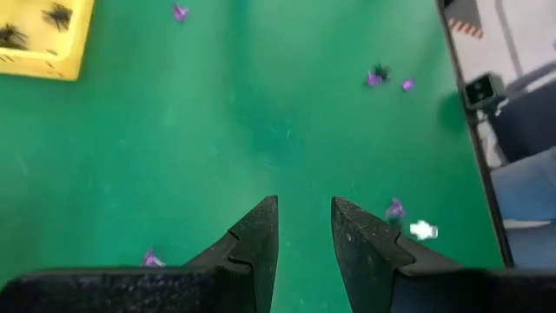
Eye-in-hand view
Someone behind the camera has a finger on the black spider at 380,70. Should I tell them to slide it right or left to reach the purple trinket at 184,14?
(1) right
(2) left

2

If you widened the canvas to add room next to the purple trinket at 184,14 on the side away from the black spider at 380,70, which edge would you extend, left or right?
(1) left
(2) right

1

